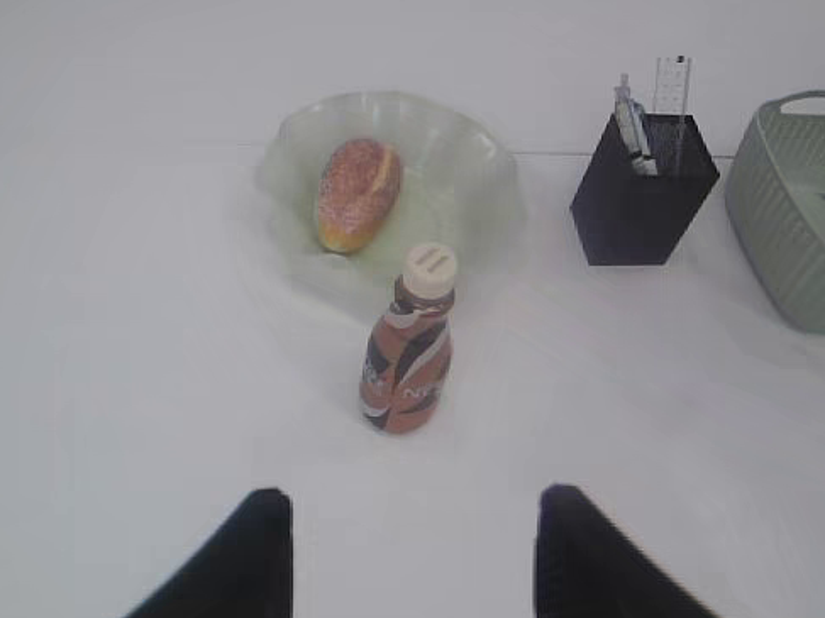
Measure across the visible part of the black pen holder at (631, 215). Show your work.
True size ≈ 13.0 cm
Opposite edges: (610, 265), (678, 117)
Size in the image = √((678 - 610)² + (265 - 117)²) = 163 px
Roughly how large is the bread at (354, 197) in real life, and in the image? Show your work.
True size ≈ 9.6 cm
Opposite edges: (333, 251), (377, 143)
Size in the image = √((377 - 333)² + (251 - 143)²) = 117 px
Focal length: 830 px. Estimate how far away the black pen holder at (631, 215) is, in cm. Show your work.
Depth = focal length · true size / size in the image = 830 · 13.0 / 163 = 66.2 cm
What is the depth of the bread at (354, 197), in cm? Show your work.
Depth = focal length · true size / size in the image = 830 · 9.6 / 117 = 68.1 cm
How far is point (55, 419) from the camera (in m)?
0.572
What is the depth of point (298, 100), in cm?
78.9
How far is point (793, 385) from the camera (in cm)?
67.0
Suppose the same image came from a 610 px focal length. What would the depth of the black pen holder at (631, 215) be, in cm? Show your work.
Depth = focal length · true size / size in the image = 610 · 13.0 / 163 = 48.7 cm
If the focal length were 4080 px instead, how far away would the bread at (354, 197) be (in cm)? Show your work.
Depth = focal length · true size / size in the image = 4080 · 9.6 / 117 = 334.8 cm
